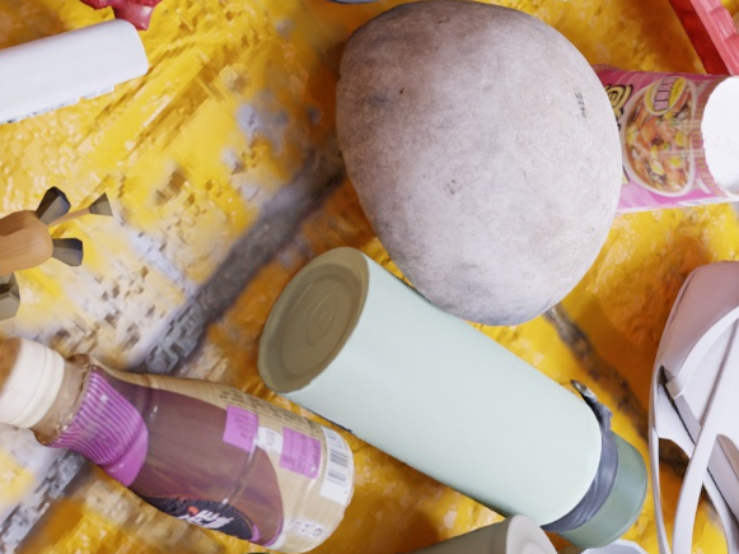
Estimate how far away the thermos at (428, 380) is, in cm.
60.5
